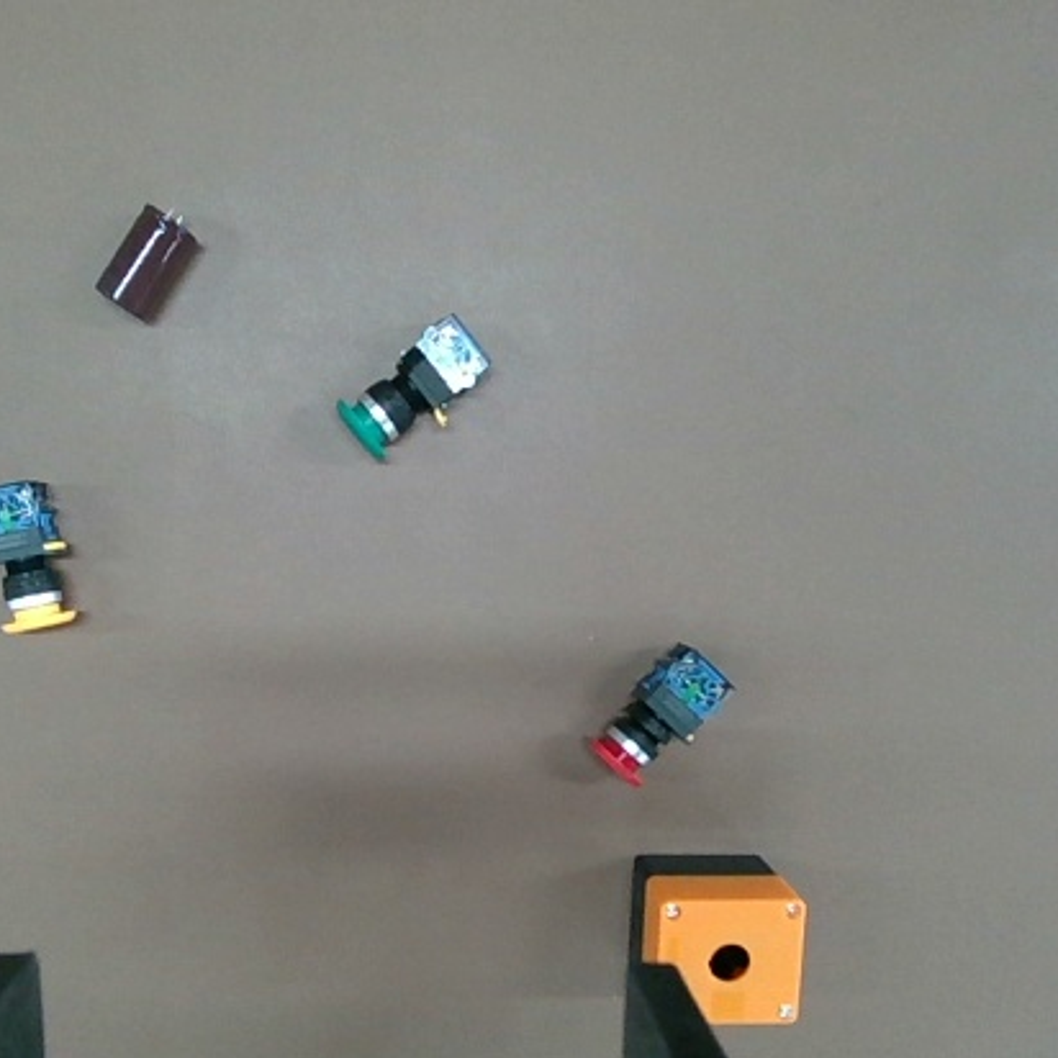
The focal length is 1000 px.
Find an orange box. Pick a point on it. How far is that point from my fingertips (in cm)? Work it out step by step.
Where the fingertips would meet: pixel (341, 982), depth ≈ 16.4 cm
Orange box: pixel (717, 918), depth ≈ 52.1 cm
Forward = object depth - fingertip depth = 52.1 - 16.4 = 35.7 cm
Right of the fingertips ≈ 17.4 cm
Down from the fingertips ≈ 9.7 cm
Total distance = sqrt(forward^2 + right^2 + down^2) = sqrt(35.7^2 + 17.4^2 + 9.7^2) = 40.9 cm
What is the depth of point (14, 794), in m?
0.570
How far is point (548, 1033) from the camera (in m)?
0.596
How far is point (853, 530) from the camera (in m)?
0.548
